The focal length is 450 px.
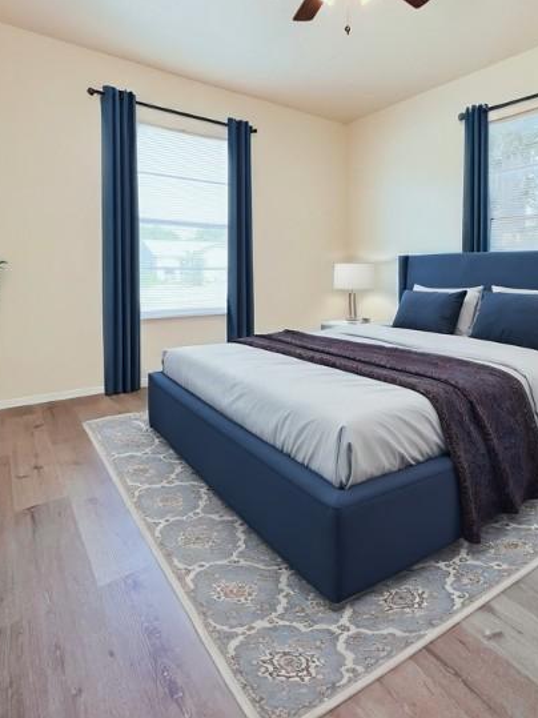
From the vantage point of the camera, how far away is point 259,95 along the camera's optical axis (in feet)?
15.0

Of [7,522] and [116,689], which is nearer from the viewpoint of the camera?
[116,689]

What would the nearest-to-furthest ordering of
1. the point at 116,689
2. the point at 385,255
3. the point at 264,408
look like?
the point at 116,689
the point at 264,408
the point at 385,255

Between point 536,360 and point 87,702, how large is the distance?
238 centimetres

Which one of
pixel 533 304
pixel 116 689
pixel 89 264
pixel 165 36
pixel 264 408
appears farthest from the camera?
pixel 89 264

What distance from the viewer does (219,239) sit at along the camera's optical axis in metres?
4.72

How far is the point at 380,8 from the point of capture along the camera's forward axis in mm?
2876

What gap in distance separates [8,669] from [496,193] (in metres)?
4.32

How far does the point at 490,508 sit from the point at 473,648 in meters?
0.65

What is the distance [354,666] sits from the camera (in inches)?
54.4

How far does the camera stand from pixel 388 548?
163 centimetres

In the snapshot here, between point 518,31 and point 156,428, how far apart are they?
3947 mm

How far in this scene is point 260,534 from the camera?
1.97 m

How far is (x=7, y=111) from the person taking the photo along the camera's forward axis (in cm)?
358

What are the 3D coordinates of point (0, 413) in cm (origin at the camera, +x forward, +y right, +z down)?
(380, -206, 39)

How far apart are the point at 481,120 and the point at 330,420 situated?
11.6 ft

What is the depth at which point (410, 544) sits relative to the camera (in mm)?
1690

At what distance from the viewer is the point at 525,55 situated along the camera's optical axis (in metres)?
3.35

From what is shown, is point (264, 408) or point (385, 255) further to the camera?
point (385, 255)

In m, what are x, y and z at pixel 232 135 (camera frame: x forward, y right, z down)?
(4.49, -0.36, -2.31)

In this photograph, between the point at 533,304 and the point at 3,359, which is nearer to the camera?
the point at 533,304

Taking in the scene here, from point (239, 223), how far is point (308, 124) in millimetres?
1613

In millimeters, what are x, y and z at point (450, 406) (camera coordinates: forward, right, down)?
(1859, 767, 194)
